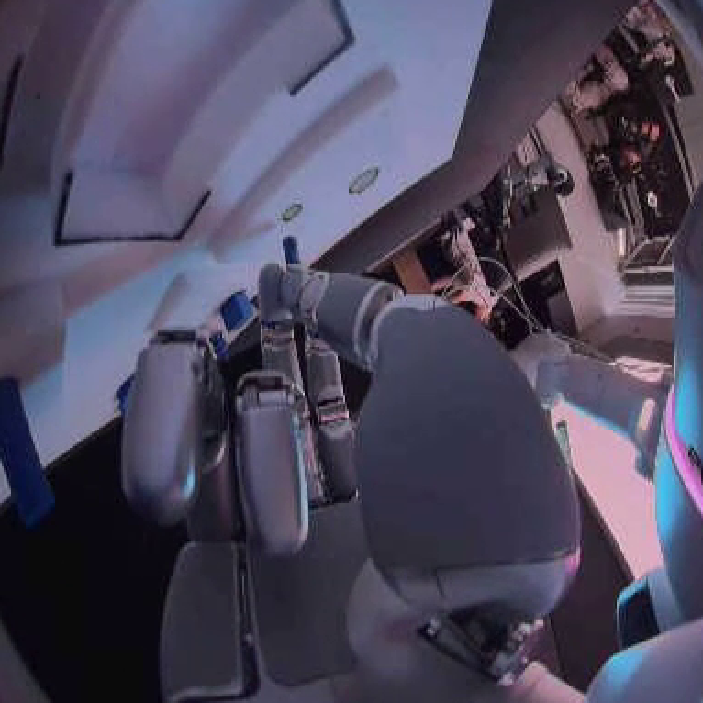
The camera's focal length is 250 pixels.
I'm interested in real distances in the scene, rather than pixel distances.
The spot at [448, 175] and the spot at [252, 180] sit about 269 mm from each other.
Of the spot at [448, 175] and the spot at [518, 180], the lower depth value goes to the spot at [448, 175].
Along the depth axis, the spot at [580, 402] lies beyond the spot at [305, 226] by 168 mm.
